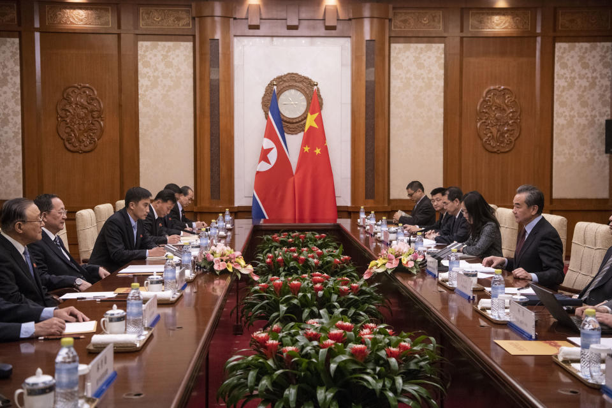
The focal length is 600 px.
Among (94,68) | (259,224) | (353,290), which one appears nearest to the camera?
(353,290)

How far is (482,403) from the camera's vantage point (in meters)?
2.12

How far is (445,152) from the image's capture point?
8.09 m

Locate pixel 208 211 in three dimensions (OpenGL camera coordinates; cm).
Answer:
(-126, -9, -781)

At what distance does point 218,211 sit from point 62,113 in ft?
7.87

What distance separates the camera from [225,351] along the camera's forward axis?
13.3ft

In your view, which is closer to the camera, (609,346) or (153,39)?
(609,346)

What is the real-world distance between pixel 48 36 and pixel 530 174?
6.57 metres

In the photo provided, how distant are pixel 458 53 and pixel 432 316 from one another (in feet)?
20.2

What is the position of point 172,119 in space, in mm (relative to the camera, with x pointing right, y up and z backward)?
(-1761, 1114, -7977)

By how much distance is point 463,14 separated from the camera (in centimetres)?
802

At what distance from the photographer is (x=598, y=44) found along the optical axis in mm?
8023

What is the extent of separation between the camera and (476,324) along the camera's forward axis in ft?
7.56

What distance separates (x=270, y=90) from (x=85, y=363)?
6.51 m

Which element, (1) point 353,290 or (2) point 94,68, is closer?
(1) point 353,290

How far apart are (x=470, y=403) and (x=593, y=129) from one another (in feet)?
22.5

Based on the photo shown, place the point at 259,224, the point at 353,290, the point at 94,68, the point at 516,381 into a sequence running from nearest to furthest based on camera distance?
the point at 516,381 → the point at 353,290 → the point at 259,224 → the point at 94,68

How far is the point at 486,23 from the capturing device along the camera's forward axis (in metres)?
8.04

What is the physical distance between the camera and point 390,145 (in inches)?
320

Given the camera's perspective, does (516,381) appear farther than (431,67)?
No

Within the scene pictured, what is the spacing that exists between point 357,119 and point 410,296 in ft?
16.6

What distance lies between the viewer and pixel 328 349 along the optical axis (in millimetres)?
2129

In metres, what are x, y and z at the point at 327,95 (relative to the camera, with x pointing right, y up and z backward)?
(0.29, 1.45, -8.05)
